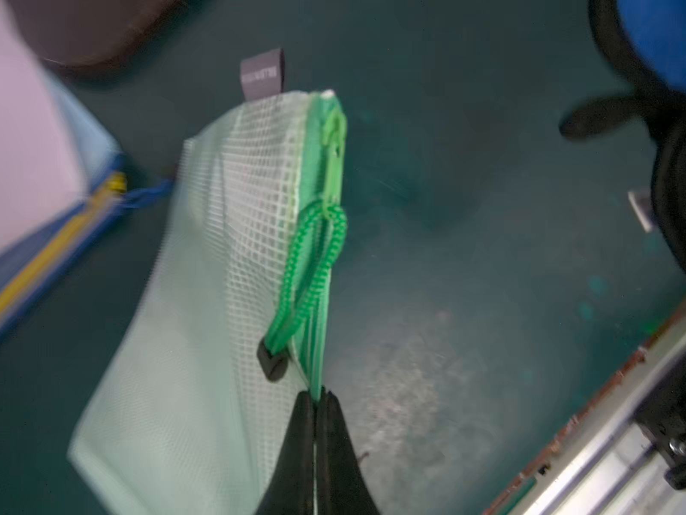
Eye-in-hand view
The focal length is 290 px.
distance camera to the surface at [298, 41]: 0.300 m
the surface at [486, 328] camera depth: 0.289 m
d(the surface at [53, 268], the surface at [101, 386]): 0.108 m
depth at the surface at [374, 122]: 0.299 m
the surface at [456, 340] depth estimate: 0.284 m
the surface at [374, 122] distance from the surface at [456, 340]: 0.218 m
